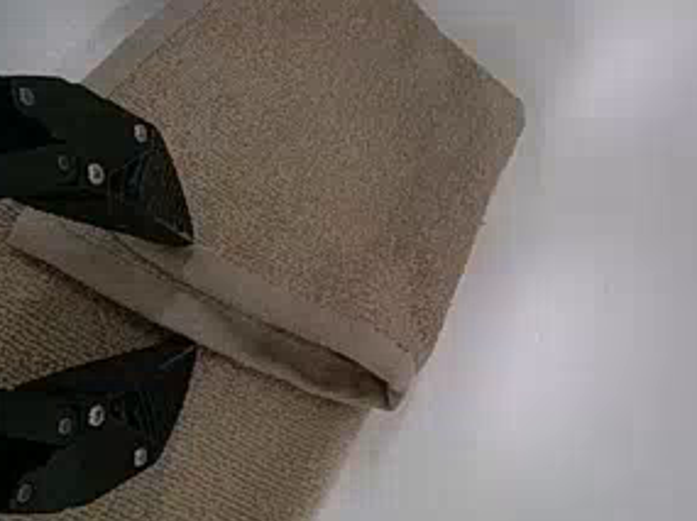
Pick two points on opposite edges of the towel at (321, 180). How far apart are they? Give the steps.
Actual size ≈ 17.9 cm
Endpoints: (99, 69), (469, 254)
Apparent size = √((469 − 99)² + (254 − 69)²) = 414 px
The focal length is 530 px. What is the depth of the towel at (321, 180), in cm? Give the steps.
Distance from the camera = focal length × actual size / apparent size = 530 × 17.9 / 414 = 22.9 cm
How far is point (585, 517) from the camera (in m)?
0.274
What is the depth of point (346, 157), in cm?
24.9
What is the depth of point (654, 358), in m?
0.334
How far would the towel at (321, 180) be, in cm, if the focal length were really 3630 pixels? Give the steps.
Distance from the camera = focal length × actual size / apparent size = 3630 × 17.9 / 414 = 156.9 cm
